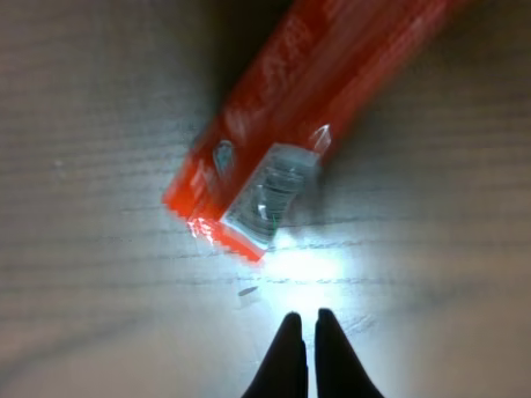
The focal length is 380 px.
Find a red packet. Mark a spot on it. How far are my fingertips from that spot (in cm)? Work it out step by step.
Where the fingertips would meet: at (301, 344), depth ≈ 9.5 cm
Red packet: at (343, 42), depth ≈ 8.3 cm
Ahead = object depth - fingertip depth = 8.3 - 9.5 = -1.2 cm
Right of the fingertips ≈ 0.9 cm
Down from the fingertips ≈ -7.1 cm
Distance = √(ahead² + right² + down²) = √((-1.2)² + 0.9² + (-7.1)²) = 7.3 cm
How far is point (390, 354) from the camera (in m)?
0.14
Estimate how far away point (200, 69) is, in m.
0.09
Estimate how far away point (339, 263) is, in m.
0.12
